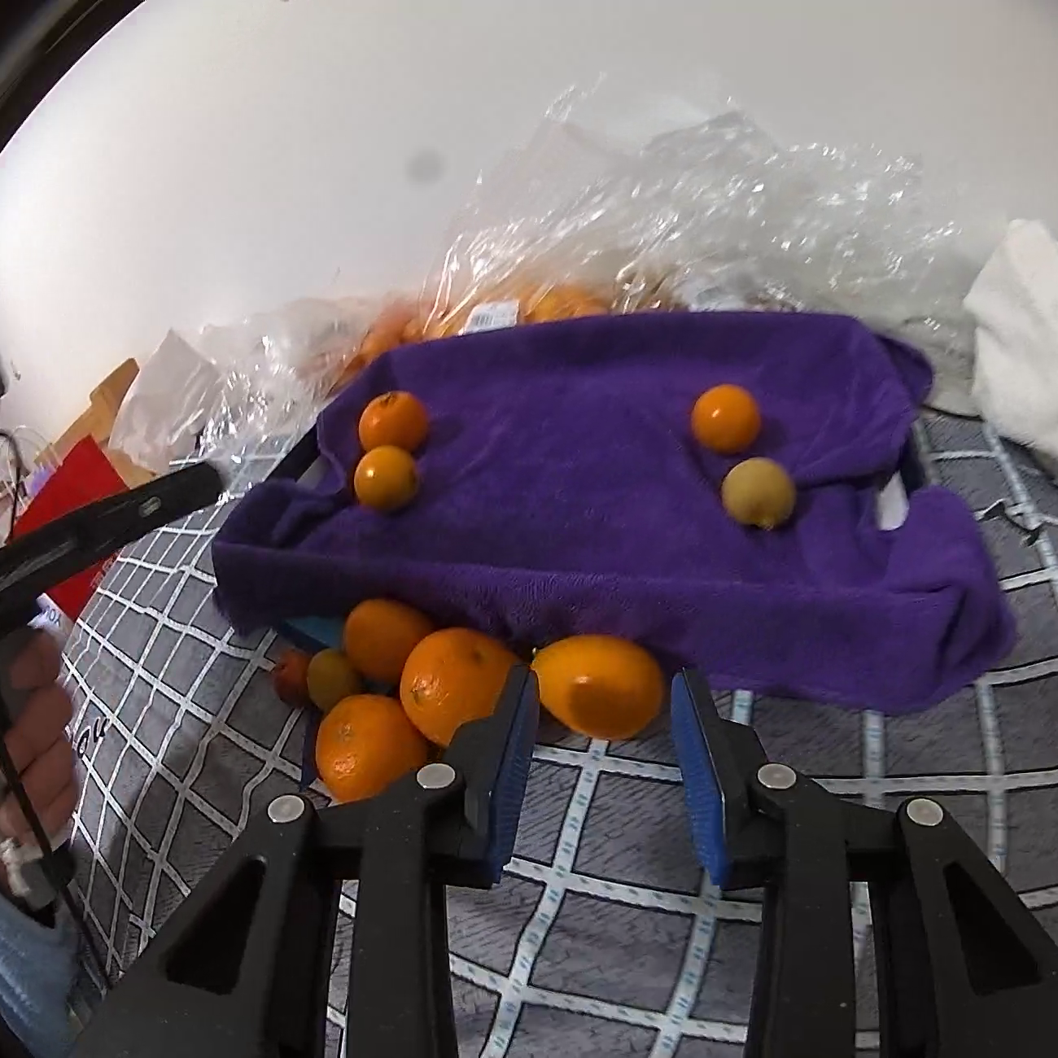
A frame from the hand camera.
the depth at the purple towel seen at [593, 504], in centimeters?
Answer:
22.0 centimeters
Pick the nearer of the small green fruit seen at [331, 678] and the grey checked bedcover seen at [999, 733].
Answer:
the grey checked bedcover
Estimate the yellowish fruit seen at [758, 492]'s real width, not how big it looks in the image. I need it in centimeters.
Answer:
2.9 centimeters
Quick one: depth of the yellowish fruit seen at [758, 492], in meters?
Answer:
0.177 meters
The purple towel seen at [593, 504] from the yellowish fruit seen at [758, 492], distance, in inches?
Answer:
2.9 inches
